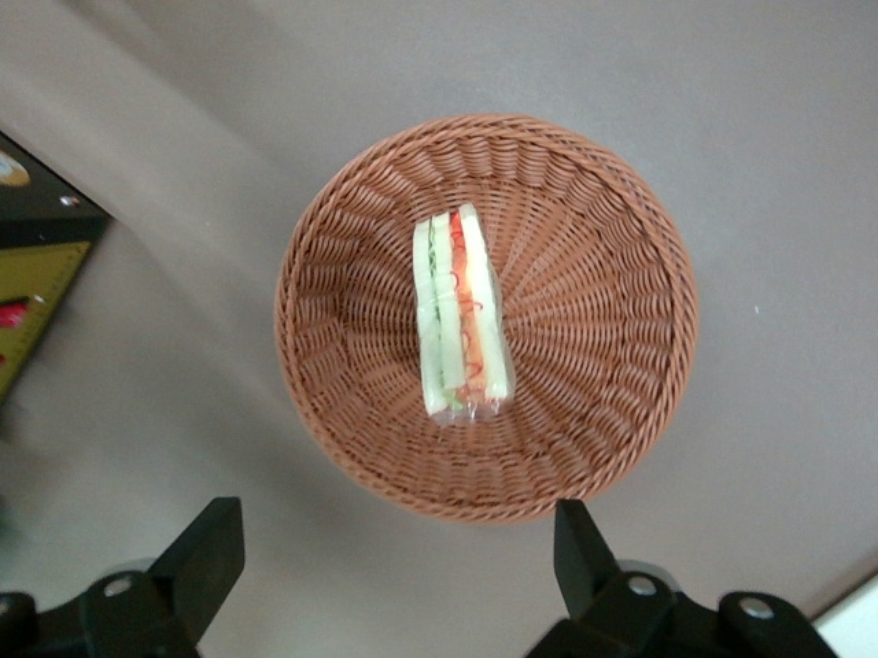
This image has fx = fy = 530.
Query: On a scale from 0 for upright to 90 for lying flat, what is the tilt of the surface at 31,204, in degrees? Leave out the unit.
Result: 0
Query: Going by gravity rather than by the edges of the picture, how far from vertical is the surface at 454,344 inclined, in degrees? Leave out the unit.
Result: 44
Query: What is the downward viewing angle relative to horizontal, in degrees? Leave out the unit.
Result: 75
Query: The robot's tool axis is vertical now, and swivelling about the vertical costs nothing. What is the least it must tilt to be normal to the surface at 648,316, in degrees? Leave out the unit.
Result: 62
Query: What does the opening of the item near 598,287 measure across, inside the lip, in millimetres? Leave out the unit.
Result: 274
